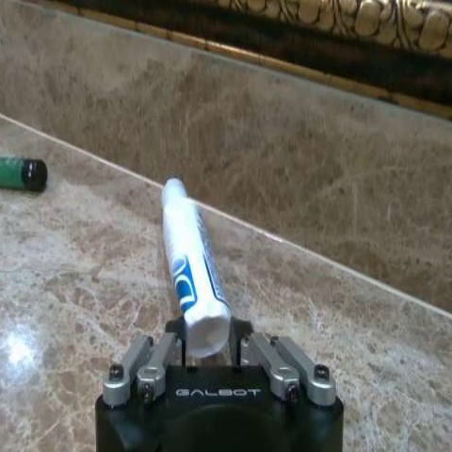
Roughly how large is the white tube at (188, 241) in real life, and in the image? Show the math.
Physical size ≈ 14.9 cm
Edge pixels: (175, 179), (213, 353)
Apparent size = √((213 − 175)² + (353 − 179)²) = 178 px
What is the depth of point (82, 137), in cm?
39.2
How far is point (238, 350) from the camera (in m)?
0.18
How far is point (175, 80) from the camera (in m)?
0.30
